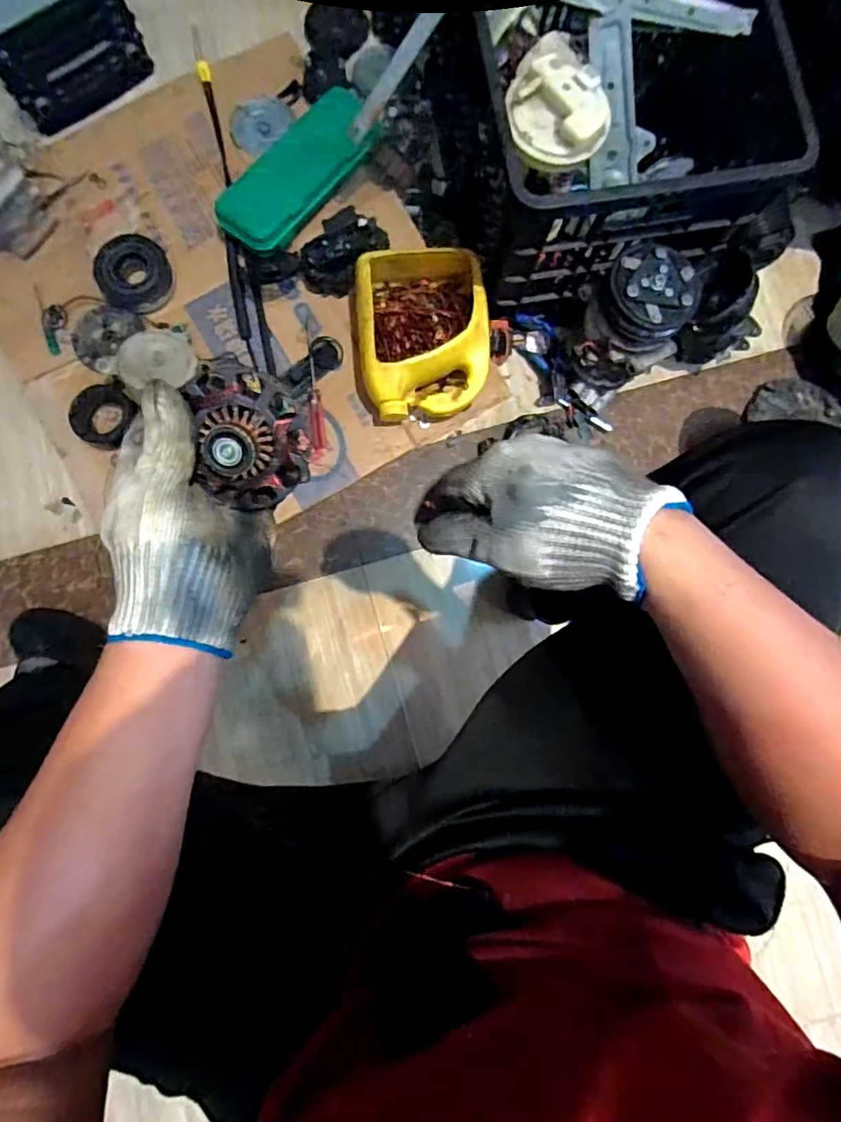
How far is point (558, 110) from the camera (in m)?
0.59
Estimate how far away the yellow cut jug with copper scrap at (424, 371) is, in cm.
78.4
